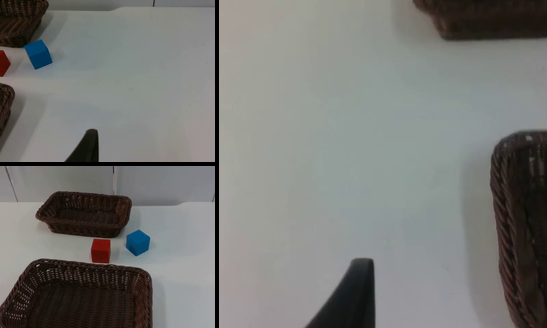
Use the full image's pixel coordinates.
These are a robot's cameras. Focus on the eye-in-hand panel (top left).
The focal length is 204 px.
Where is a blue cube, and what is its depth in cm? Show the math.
Position in the image: (38, 53)
Edges: (33, 42), (43, 66)
Span in the image = √((43 - 33)² + (66 - 42)²) = 26 px
True span ≈ 6.7 cm
Distance from the camera = focal length · true span / span in the image = 204 · 6.7 / 26 = 52.6 cm
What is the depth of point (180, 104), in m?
0.46
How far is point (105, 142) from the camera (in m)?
0.41
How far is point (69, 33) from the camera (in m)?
0.65
